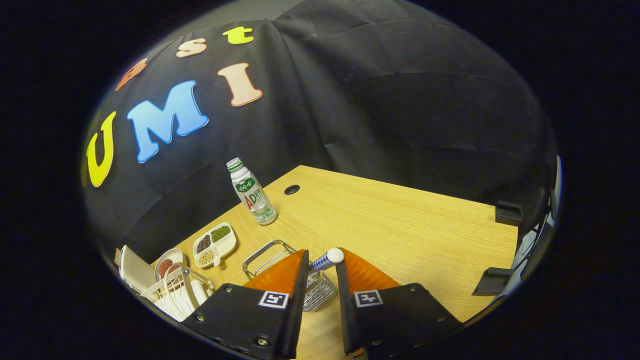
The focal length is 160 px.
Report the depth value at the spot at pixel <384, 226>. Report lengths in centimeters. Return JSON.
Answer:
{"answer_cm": 29.2}
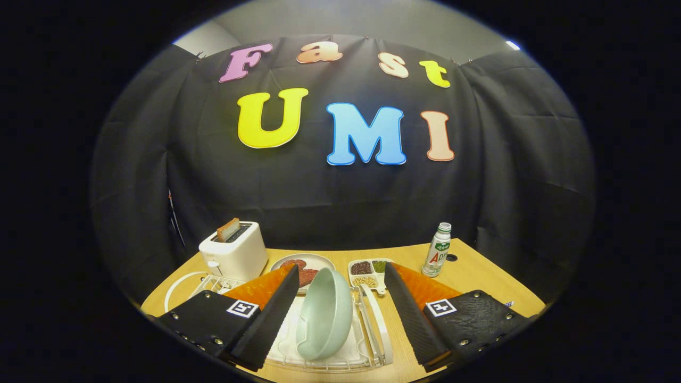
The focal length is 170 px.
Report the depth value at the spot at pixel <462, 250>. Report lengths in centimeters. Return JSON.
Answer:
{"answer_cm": 58.3}
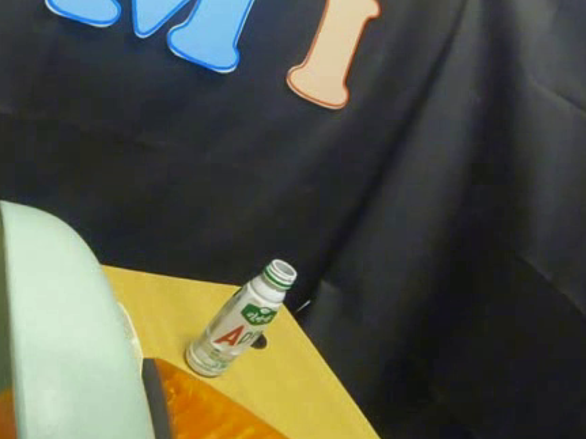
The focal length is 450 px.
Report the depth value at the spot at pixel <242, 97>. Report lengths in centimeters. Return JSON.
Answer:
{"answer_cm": 77.2}
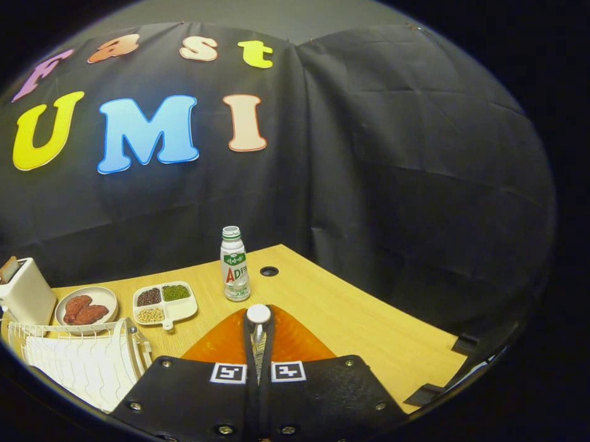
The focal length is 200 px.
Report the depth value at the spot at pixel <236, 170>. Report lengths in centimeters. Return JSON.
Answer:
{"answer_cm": 75.5}
